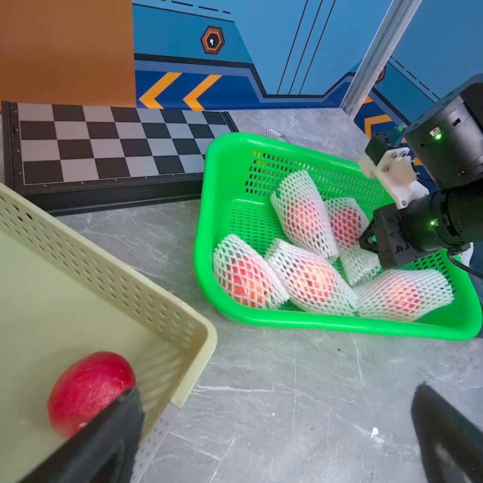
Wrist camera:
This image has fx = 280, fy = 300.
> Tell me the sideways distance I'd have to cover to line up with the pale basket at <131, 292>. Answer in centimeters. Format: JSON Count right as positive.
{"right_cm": -14.1}
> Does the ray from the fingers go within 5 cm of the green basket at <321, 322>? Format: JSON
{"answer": false}
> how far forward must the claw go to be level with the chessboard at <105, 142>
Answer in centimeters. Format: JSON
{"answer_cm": 33.4}
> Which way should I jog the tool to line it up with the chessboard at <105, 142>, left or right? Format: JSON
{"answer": "left"}
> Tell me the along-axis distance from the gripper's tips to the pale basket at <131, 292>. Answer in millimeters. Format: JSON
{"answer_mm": 156}
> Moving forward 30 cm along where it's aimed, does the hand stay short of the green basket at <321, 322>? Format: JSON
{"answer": false}
